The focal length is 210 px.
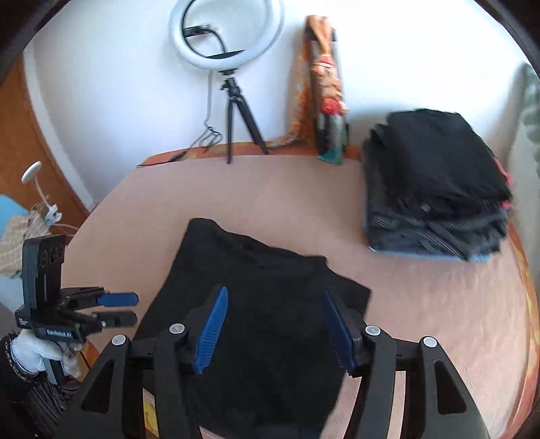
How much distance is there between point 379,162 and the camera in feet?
0.862

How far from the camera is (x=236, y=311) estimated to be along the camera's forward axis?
8.60 inches

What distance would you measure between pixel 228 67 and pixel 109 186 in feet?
3.973

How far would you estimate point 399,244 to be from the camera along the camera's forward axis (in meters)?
0.195

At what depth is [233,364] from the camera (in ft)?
0.589

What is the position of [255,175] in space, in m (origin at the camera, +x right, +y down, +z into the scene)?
(-0.034, -0.118, 0.406)

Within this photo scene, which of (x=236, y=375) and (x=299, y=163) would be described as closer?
(x=236, y=375)

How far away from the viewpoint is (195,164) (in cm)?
50.1

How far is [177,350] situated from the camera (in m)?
0.065

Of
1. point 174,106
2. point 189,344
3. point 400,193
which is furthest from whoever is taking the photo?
point 174,106

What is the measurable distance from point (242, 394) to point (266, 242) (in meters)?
0.197

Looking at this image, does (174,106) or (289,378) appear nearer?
(289,378)

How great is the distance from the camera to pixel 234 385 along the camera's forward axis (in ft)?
0.538

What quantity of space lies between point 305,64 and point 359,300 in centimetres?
42.0

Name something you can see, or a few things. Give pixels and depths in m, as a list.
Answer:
- black tripod (232,90): 0.353 m

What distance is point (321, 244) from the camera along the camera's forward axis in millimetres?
271

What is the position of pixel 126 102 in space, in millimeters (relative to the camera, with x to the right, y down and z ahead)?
(-544, -492, 509)

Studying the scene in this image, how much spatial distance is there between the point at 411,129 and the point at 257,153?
0.354 m
